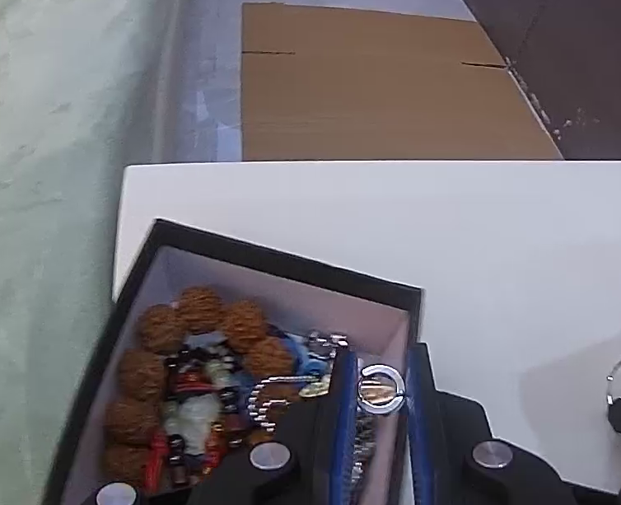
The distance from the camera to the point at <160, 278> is 191 mm.
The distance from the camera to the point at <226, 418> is 180 mm.
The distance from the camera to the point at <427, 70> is 1142 mm.
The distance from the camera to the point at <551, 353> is 241 mm.
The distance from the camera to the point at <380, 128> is 1003 mm.
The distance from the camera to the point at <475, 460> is 75 mm.
